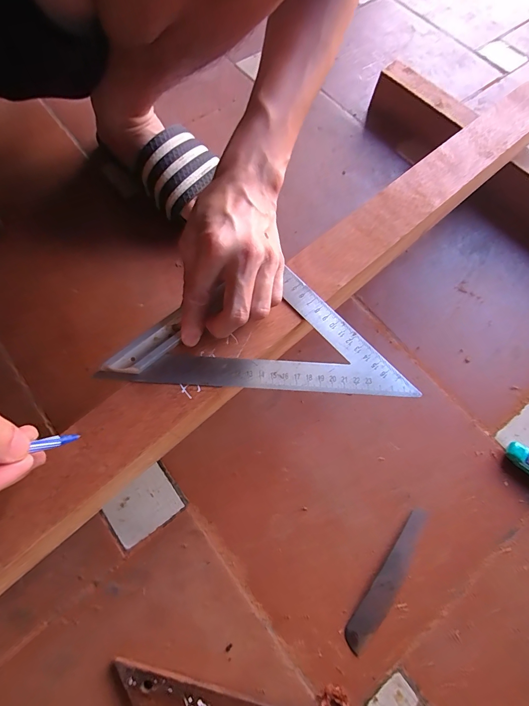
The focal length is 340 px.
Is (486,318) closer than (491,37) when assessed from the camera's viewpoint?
Yes

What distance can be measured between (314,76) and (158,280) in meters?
0.27

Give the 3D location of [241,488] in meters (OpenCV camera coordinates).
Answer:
(-0.024, 0.141, 0.351)

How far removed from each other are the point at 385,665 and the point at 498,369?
1.076 feet

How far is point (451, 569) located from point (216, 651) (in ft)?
0.77

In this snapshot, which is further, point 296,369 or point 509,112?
point 509,112

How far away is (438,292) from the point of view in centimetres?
44.2

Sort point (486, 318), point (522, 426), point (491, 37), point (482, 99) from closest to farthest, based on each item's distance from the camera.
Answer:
point (522, 426) < point (486, 318) < point (482, 99) < point (491, 37)

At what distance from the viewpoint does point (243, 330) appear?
29.9 centimetres

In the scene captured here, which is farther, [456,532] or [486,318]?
[486,318]

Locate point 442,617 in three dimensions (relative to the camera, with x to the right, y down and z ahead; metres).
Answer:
(0.167, 0.248, 0.317)

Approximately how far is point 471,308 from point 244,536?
0.39 metres

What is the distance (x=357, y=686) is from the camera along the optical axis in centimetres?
30.0

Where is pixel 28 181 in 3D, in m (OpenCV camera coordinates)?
(-0.340, -0.247, 0.488)

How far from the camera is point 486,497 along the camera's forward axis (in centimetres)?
35.6

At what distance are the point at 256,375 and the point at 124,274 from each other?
26.4 centimetres

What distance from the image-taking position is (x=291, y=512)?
0.34 meters

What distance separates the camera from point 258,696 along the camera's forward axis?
28.9 centimetres

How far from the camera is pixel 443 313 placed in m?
0.43

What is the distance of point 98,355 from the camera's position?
1.298 feet

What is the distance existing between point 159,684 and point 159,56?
1.702ft

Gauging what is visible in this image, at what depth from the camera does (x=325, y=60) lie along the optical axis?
0.29 metres

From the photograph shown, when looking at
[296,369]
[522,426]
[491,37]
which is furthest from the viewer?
[491,37]
